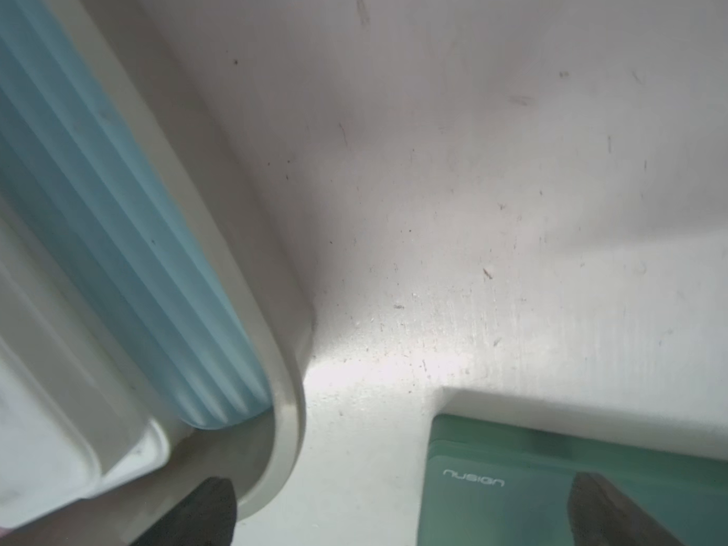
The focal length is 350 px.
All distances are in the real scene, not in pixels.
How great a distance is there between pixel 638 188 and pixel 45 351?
22.4cm

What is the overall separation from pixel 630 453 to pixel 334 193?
177mm

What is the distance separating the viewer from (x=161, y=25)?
147mm

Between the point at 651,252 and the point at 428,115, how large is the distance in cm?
10.3

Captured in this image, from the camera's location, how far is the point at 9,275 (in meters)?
0.12

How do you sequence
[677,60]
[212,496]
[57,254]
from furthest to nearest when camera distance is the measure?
[57,254]
[677,60]
[212,496]

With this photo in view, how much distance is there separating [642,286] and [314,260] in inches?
5.55

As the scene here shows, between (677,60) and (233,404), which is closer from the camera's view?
(677,60)

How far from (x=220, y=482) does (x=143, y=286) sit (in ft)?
0.30

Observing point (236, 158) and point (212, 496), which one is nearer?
point (212, 496)

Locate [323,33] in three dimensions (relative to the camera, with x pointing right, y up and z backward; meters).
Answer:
(-0.015, 0.085, -0.137)

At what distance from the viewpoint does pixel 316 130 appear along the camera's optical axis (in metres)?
0.15

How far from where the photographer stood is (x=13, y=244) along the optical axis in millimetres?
126

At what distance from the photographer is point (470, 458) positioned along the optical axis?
158mm

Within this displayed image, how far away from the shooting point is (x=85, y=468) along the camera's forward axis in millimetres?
128

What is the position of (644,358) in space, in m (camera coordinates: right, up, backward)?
(0.124, -0.035, -0.152)

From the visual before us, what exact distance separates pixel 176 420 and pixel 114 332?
0.148 ft

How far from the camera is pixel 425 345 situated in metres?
0.17

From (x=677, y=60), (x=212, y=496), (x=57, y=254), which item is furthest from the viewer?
(x=57, y=254)

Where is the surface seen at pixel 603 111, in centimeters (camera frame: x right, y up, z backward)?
(8.8, 5.5, -12.9)

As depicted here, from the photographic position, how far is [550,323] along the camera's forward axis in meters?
0.15

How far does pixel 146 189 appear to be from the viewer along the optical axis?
136 mm
